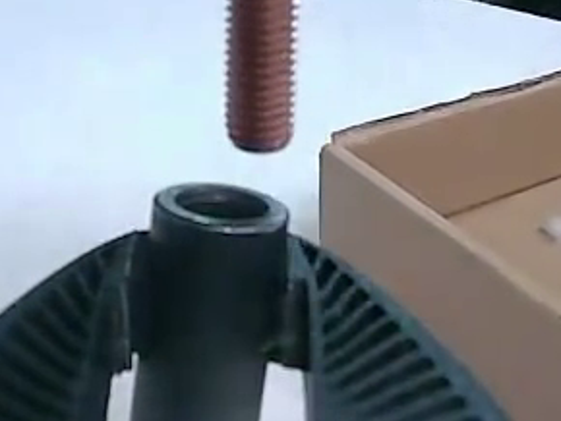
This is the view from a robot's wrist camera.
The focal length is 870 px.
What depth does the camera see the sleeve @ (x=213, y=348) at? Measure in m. 0.124 metres
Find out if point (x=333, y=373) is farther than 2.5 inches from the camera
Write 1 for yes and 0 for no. 1
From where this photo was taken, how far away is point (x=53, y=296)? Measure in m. 0.115 metres
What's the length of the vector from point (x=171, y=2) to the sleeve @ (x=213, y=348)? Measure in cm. 41.1 centimetres
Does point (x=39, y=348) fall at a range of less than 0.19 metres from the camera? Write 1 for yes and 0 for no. 1
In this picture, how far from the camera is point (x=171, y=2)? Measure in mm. 505 millimetres
